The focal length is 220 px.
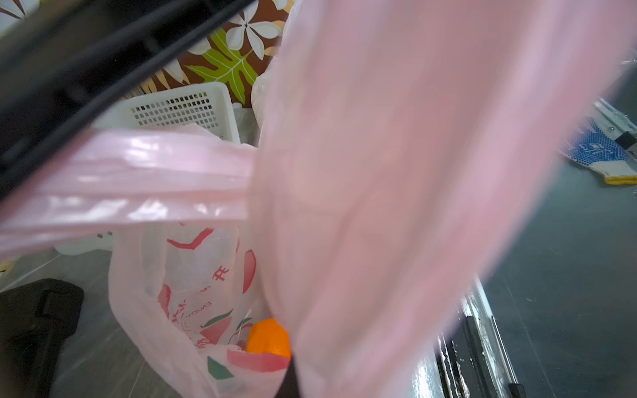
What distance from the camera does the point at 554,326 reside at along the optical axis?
1.045ft

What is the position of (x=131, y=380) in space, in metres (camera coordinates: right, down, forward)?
(-0.249, 0.232, 0.300)

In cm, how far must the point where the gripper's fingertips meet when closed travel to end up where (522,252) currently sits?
45.2

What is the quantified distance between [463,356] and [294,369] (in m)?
0.355

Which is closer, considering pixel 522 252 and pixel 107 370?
pixel 107 370

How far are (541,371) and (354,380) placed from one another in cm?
40.7

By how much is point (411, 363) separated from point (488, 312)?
374 mm

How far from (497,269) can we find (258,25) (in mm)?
684

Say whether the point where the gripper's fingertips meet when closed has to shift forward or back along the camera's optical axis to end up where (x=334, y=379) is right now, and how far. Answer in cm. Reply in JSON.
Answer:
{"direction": "back", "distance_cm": 3.5}

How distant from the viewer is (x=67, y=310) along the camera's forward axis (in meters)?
0.325

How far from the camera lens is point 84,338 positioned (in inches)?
12.96

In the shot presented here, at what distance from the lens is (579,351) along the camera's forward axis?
0.302m

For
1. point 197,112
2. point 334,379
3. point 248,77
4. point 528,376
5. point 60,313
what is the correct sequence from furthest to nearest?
point 248,77, point 197,112, point 60,313, point 528,376, point 334,379

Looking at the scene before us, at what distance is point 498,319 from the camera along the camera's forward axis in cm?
32.6

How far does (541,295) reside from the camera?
0.341 m

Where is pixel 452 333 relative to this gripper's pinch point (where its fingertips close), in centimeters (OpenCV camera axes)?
(19.5, 13.4, 22.5)

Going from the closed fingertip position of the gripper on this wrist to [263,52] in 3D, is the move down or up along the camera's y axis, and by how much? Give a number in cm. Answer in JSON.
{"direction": "up", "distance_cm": 40.4}

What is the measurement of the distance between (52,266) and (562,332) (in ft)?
2.693

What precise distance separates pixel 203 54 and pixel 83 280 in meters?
0.541

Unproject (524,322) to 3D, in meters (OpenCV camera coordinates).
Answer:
(0.301, 0.171, 0.322)

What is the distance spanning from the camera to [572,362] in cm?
29.6

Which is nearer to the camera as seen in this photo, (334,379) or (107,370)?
(334,379)

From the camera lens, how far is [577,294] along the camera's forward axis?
340 mm

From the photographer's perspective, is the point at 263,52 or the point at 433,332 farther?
the point at 263,52

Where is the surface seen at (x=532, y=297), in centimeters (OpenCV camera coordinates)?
(32.9, 14.4, 34.0)

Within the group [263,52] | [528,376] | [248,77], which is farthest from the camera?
[248,77]

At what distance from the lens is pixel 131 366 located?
0.309 metres
